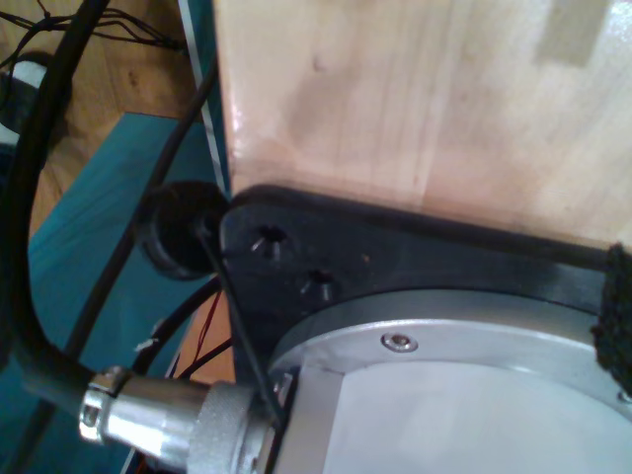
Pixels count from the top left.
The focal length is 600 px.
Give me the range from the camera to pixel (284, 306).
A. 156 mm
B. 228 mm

A

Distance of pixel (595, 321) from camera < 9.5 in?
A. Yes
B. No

A

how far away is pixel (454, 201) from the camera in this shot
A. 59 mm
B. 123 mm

B

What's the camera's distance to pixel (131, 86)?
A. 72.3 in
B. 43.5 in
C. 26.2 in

B

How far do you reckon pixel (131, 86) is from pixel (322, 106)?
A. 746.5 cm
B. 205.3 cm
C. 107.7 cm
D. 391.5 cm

C

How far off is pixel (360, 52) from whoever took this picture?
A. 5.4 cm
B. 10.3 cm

B

